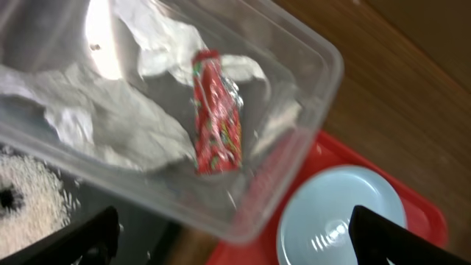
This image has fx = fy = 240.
<question>Tell me which way, left or right, the TCP should go for the red strawberry-print wrapper.</question>
<answer>I'd say left.</answer>
<question>To line the tool tip up with the blue bowl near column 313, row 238, do you move up or down in the image?</question>
<answer>It has to go down to point at the blue bowl.</answer>
<question>How far apart sideways are the gripper tips and the blue bowl, and in what direction (cm)? A rough figure will do.</question>
<answer>Should be 10 cm right.</answer>
<question>Moving forward 7 cm along where it's aimed, does the hand stay short of the red strawberry-print wrapper? True or false?</question>
<answer>true</answer>
<question>Report the distance the blue bowl lies ahead of the fingertips along the gripper's heading. [cm] A rough figure will do.</question>
<answer>The blue bowl: 15 cm.</answer>
